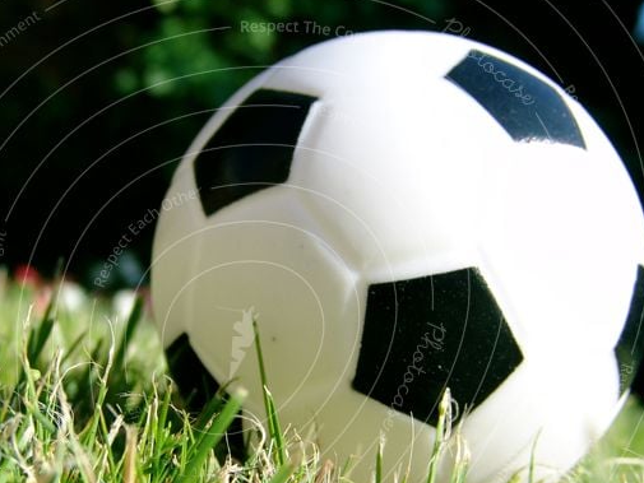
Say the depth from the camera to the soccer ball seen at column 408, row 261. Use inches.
That's 11.1 in.
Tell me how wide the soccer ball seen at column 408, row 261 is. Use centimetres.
9.8 cm wide.
